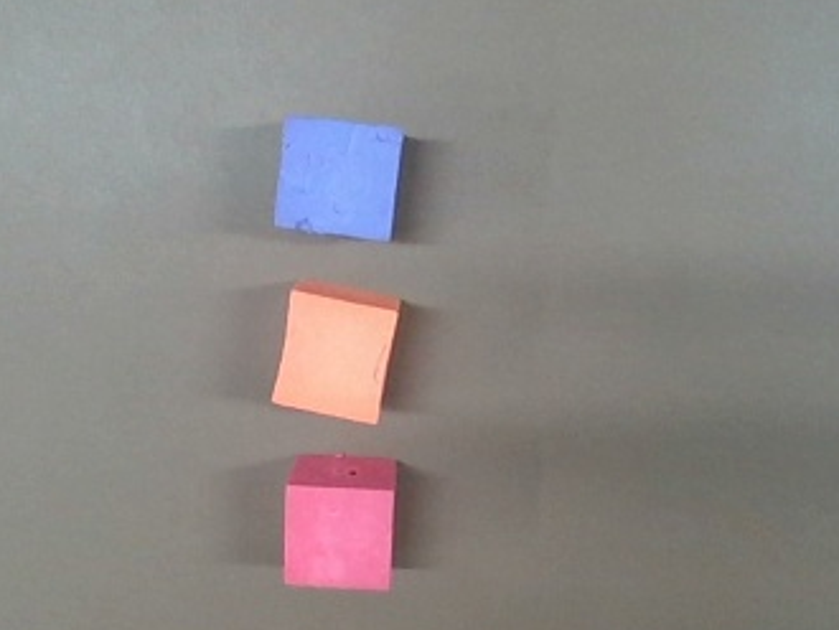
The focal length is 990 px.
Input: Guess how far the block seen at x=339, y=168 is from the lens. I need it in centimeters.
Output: Looks like 51.2 centimeters.
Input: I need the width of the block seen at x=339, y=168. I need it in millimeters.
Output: Somewhere near 61 millimeters.
